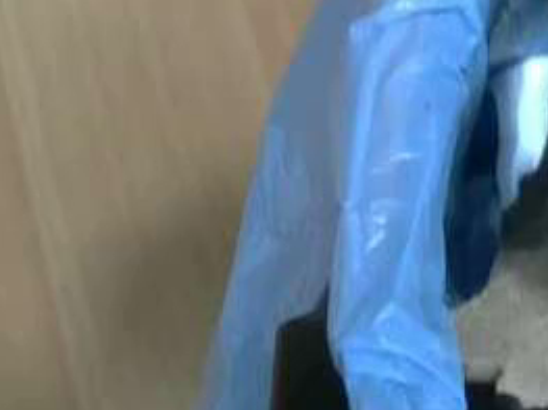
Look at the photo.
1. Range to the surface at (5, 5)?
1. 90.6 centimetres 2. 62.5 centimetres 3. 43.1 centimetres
3
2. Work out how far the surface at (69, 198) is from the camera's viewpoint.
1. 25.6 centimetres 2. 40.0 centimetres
2
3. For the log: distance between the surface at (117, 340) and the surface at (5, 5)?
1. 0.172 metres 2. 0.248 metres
1
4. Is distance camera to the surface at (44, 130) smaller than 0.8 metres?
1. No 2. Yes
2
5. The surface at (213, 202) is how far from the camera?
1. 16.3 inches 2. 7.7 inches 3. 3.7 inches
1
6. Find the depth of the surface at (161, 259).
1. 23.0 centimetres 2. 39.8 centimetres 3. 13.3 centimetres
2
